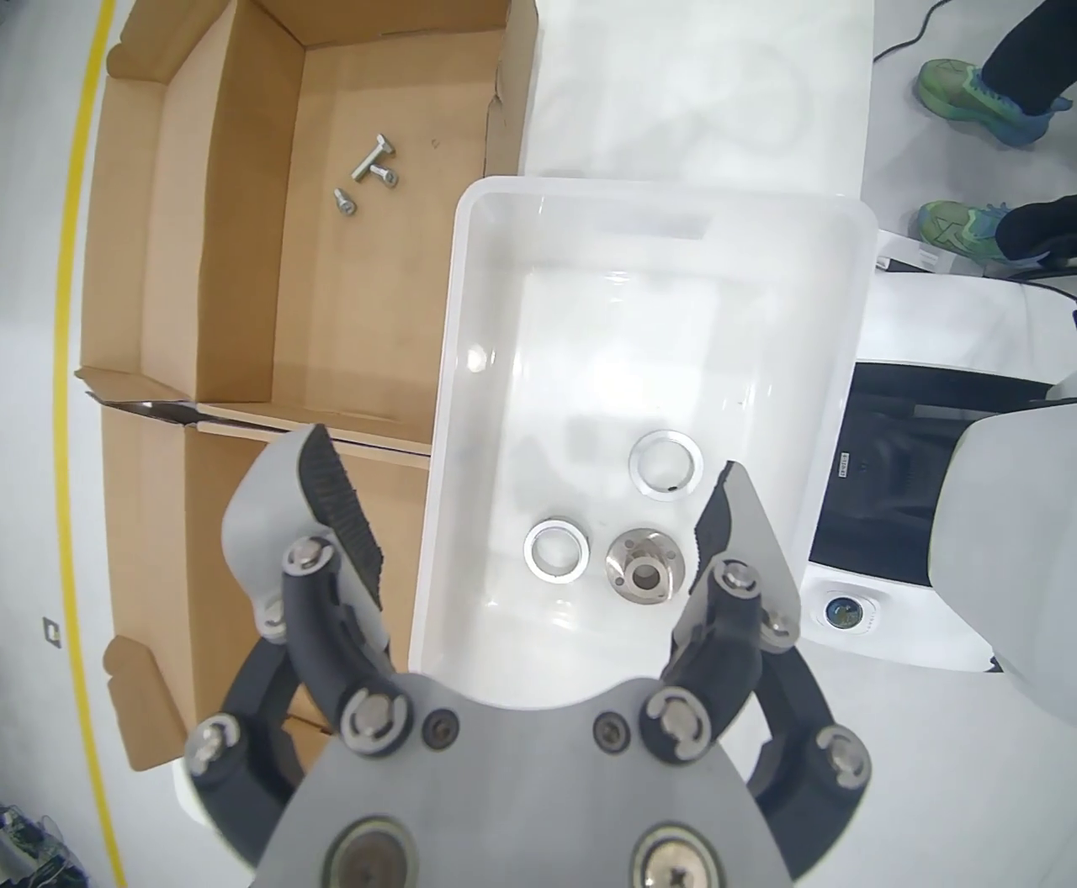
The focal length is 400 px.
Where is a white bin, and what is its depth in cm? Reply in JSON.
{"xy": [611, 313], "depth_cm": 28.7}
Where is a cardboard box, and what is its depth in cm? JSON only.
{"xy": [230, 291], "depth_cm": 30.7}
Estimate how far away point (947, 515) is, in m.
0.281
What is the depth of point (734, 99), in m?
0.257
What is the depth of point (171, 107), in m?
0.352
